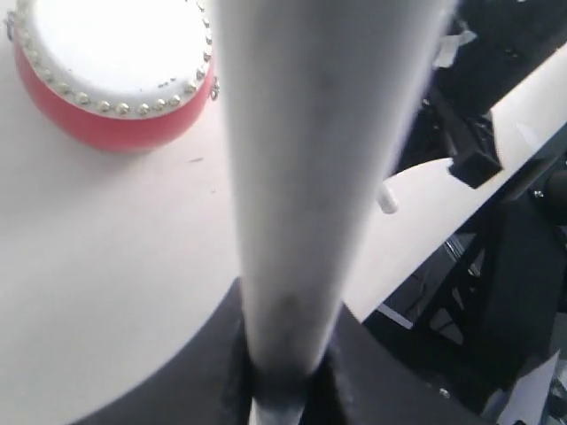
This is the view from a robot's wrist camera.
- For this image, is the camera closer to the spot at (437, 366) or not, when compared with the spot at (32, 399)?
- nope
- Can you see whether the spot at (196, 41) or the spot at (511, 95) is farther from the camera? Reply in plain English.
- For the spot at (196, 41) versus the spot at (511, 95), the deeper object is the spot at (511, 95).
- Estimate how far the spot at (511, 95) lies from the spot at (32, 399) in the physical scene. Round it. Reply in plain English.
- The actual distance between the spot at (32, 399) and the spot at (511, 95) is close to 59 centimeters.
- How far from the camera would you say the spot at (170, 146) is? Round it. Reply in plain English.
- In camera coordinates, the spot at (170, 146) has a depth of 39 centimeters.
